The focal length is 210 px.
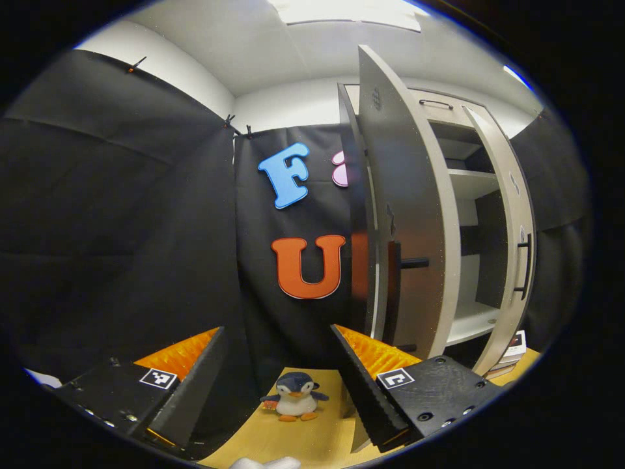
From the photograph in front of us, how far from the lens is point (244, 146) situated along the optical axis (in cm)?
96.5

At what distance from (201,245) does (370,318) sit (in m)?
0.62

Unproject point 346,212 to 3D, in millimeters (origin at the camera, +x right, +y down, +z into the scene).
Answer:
(152, -114, 923)

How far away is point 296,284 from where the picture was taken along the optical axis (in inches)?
35.38

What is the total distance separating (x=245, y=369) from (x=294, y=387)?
496 millimetres

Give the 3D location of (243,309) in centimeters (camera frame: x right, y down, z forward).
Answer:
(-31.7, 40.2, 88.3)

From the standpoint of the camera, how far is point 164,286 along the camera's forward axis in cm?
49.7

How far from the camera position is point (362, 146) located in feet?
1.26

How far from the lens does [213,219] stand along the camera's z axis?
75.3 cm

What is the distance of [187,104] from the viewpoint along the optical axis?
0.56 m

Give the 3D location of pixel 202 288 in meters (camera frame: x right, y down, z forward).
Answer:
(-0.392, 0.226, 0.651)

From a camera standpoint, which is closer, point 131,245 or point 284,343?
point 131,245

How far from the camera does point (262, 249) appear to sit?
91.3 cm

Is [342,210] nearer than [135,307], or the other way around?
[135,307]

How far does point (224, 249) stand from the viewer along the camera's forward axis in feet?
2.62

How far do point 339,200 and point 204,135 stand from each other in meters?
0.68

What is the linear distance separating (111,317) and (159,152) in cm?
58.7

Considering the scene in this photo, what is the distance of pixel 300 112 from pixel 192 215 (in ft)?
3.85

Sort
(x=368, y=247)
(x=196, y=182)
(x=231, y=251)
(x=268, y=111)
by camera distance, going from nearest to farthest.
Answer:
(x=368, y=247) < (x=196, y=182) < (x=231, y=251) < (x=268, y=111)

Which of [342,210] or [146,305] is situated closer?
[146,305]

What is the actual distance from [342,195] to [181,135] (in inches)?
28.88

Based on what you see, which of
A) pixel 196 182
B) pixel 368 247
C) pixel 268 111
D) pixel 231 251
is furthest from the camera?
pixel 268 111

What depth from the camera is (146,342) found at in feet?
1.24
